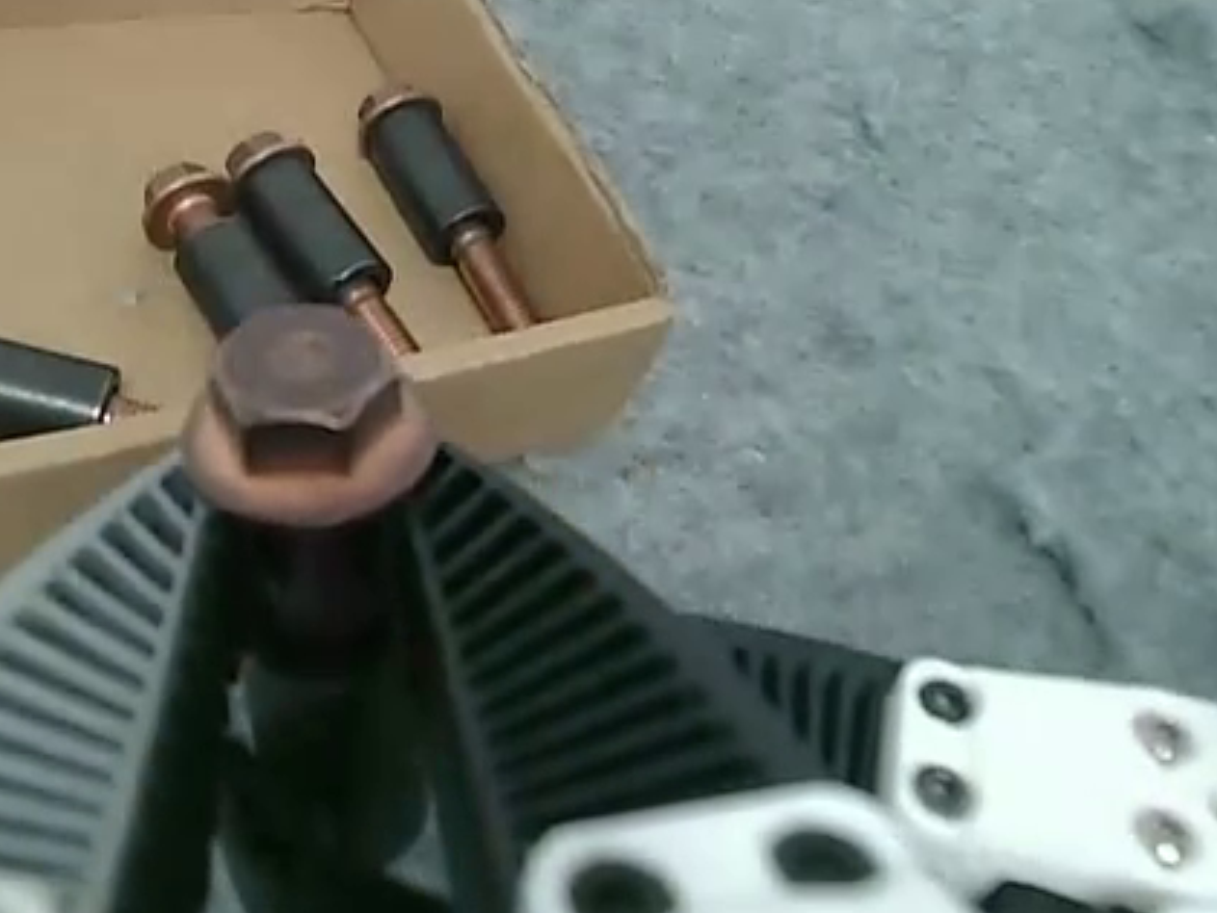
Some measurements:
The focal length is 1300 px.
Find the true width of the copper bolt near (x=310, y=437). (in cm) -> My estimate is 1.9 centimeters.
